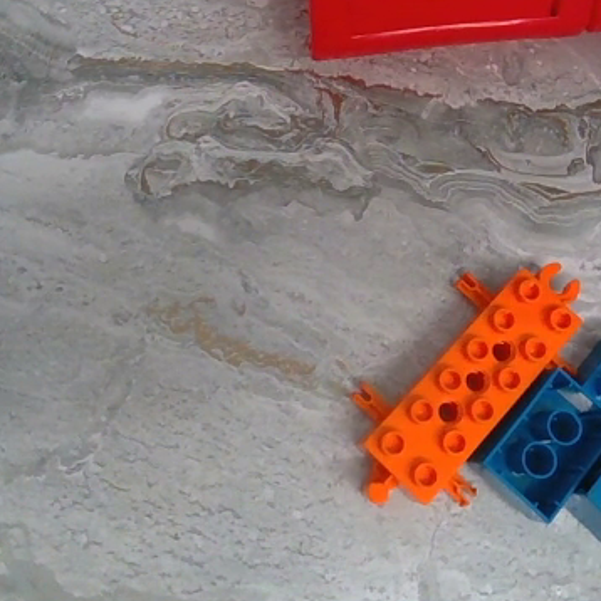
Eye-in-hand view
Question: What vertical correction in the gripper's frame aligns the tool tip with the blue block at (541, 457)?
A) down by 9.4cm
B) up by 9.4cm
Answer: A)

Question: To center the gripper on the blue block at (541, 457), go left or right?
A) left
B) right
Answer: B)

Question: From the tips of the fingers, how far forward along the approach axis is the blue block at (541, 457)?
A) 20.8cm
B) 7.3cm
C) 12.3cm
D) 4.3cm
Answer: C)

